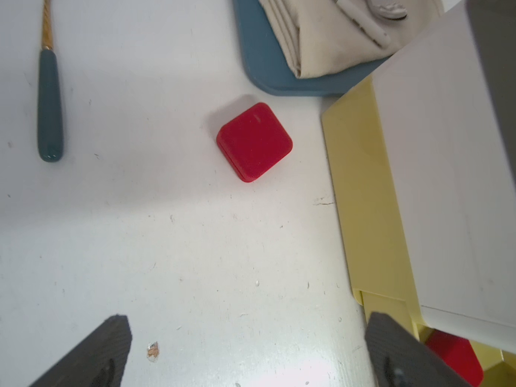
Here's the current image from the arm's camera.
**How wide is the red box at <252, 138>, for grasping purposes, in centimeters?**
Looks like 6.4 centimeters.

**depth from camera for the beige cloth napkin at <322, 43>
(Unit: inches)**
Around 11.1 inches.

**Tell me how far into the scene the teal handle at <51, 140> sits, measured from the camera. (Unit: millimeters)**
The depth is 197 millimeters.

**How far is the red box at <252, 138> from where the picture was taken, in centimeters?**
Its depth is about 24.2 centimeters.

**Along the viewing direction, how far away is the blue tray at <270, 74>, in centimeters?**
It's roughly 27.8 centimeters from the lens.

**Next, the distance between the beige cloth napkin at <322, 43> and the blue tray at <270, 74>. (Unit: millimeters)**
Straight line: 68 millimeters.

